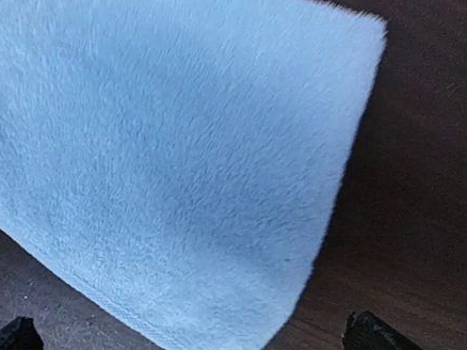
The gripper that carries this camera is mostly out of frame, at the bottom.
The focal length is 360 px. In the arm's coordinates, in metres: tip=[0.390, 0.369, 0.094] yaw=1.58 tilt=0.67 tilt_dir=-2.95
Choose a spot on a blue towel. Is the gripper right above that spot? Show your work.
Blue towel: pixel (146, 110)
Spot straight below the gripper: (212, 306)
Error right in the picture: about -0.026 m
Error up in the picture: about 0.087 m
Picture right, in the arm's axes = (cos(yaw), sin(yaw)) = (cos(1.58), sin(1.58)) = (-0.009, 1.000)
Picture up, in the arm's axes = (-sin(yaw), cos(yaw)) = (-1.000, -0.009)
Move = error right * picture right + error up * picture up = -0.026 * (-0.009, 1.000) + 0.087 * (-1.000, -0.009) = (-0.087, -0.027) m
New position = tip + move = (0.390, 0.369) + (-0.087, -0.027) = (0.303, 0.342) m
Length of the move = sqrt((-0.087)^2 + (-0.027)^2) = 0.091 m
Lined up (within 0.02 m)? 0.091 >= 0.02, so no
